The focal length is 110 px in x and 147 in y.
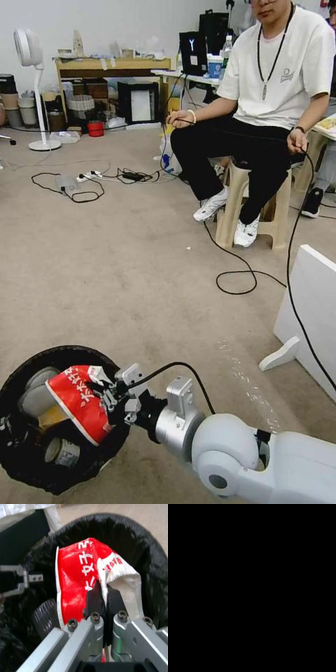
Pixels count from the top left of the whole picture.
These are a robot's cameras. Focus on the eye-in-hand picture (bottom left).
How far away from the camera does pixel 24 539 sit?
81.9 centimetres

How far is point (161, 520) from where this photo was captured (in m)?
0.932

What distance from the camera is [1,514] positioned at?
2.147 feet

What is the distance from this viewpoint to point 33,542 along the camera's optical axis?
34.20 inches

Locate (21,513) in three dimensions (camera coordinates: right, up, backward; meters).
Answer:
(-0.404, 0.365, -0.761)

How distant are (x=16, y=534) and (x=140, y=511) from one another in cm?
116.7

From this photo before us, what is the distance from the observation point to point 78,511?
181.7 cm

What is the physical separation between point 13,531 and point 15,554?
0.107 metres

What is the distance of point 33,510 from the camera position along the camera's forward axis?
0.830 meters

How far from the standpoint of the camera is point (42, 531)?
2.961ft

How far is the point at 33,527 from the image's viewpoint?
844 mm

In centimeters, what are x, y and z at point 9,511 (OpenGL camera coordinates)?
(-43.1, 33.1, -68.3)

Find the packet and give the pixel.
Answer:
(79, 574)
